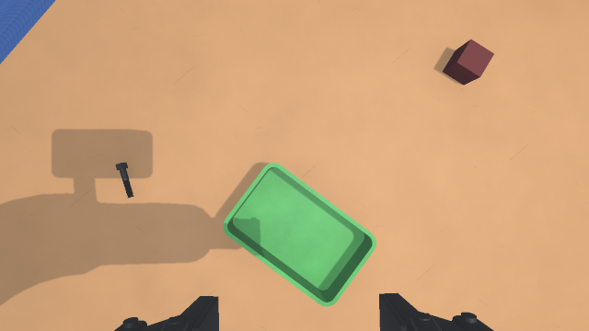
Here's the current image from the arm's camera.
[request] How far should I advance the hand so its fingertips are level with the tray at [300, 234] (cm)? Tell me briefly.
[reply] Close to 16.3 cm.
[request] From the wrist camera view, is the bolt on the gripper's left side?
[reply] Yes.
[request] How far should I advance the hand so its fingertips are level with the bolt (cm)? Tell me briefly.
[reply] About 15.2 cm, forward only.
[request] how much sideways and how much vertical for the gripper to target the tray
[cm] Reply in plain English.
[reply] Needs 0.3 cm right and 0.1 cm up to point at the tray.
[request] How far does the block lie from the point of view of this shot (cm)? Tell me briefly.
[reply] 27.3 cm from the camera.
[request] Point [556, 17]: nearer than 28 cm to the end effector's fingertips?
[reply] No.
